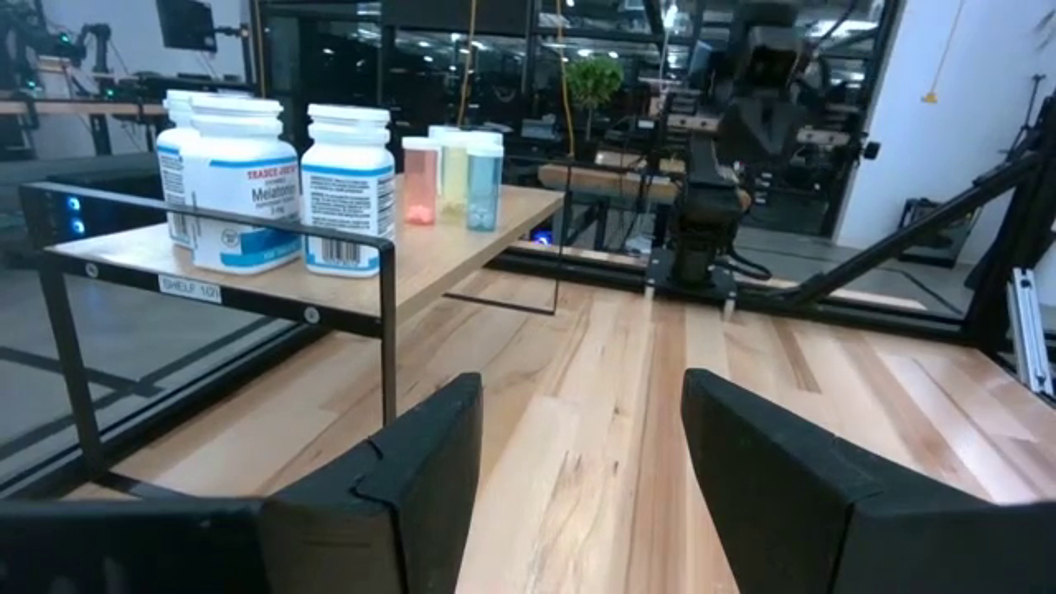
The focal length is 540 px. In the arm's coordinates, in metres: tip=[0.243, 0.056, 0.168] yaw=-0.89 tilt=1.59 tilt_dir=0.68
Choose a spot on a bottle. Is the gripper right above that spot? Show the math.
Bottle: pixel (347, 164)
Going straight down, the gripper lands: below the image
Gap right in the image ~ -0.102 m
Gap up in the image ~ 0.166 m
Image right, in the arm's axes = (cos(yaw), sin(yaw)) = (cos(-0.89), sin(-0.89)) = (0.629, -0.777)
Image up, in the arm's axes = (-sin(yaw), cos(yaw)) = (0.777, 0.629)
Move = gap right * image right + gap up * image up = -0.102 * (0.629, -0.777) + 0.166 * (0.777, 0.629) = (0.065, 0.184) m
Goal = tip + move = (0.243, 0.056) + (0.065, 0.184) = (0.308, 0.240) m
Length of the move = sqrt(0.065**2 + 0.184**2) = 0.195 m
Lined up (within 0.02 m)? 0.195 >= 0.02, so no
